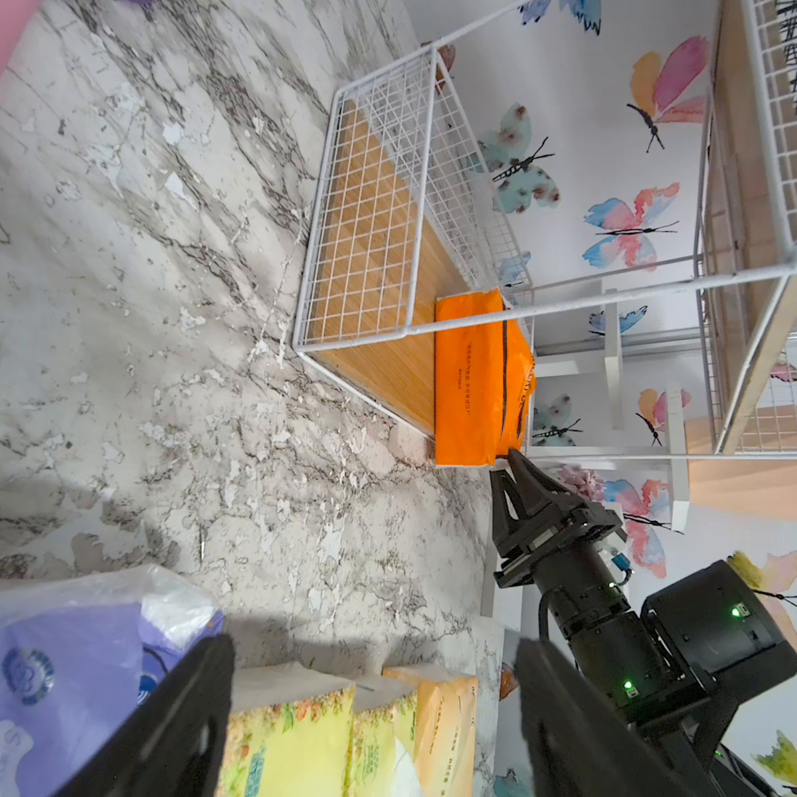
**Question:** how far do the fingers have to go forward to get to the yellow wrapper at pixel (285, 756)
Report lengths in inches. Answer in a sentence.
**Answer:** Along the gripper's pointing direction, the yellow wrapper at pixel (285, 756) lies ahead of the fingertips by 1.8 inches.

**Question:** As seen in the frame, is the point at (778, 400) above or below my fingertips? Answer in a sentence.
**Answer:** The point at (778, 400) appears above the fingertips in the frame.

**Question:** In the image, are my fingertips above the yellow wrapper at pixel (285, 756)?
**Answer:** Yes.

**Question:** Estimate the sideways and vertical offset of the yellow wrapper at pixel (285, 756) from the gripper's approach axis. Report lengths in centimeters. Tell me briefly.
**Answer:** Move 3.8 centimeters to the left and 12.4 centimeters down.

